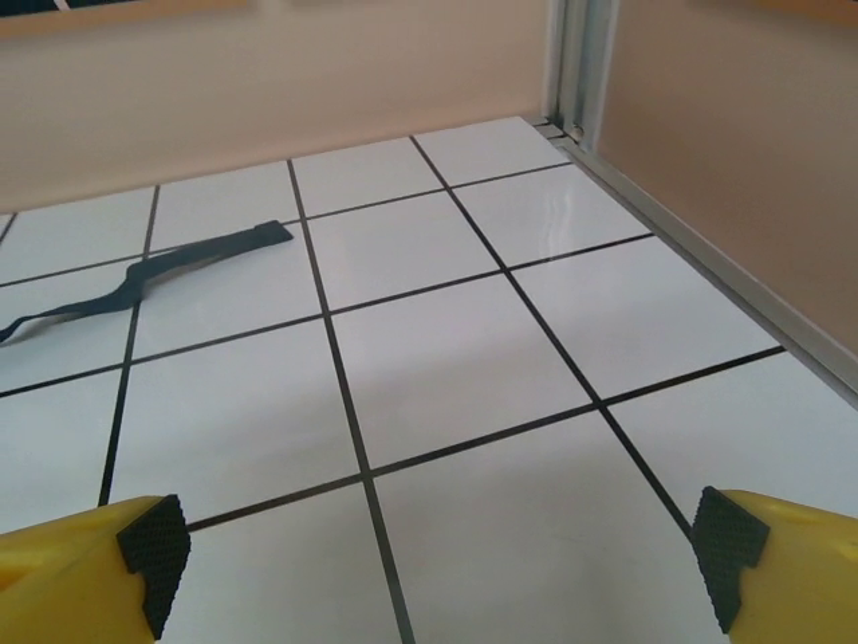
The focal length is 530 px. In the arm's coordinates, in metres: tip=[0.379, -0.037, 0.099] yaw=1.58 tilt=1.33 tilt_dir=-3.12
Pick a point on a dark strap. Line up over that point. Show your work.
Dark strap: pixel (270, 234)
Where the gripper would land: below the image
Error right in the image ≈ -0.108 m
Error up in the image ≈ 0.243 m
Image right, in the arm's axes = (cos(yaw), sin(yaw)) = (cos(1.58), sin(1.58)) = (-0.009, 1.000)
Image up, in the arm's axes = (-sin(yaw), cos(yaw)) = (-1.000, -0.009)
Move = error right × image right + error up × image up = -0.108 × (-0.009, 1.000) + 0.243 × (-1.000, -0.009) = (-0.242, -0.110) m
Goal = tip + move = (0.379, -0.037) + (-0.242, -0.110) = (0.137, -0.147) m
Length of the move = √((-0.242)² + (-0.110)²) = 0.266 m
Lined up before the move (within 0.02 m)? 0.266 ≥ 0.02, so no
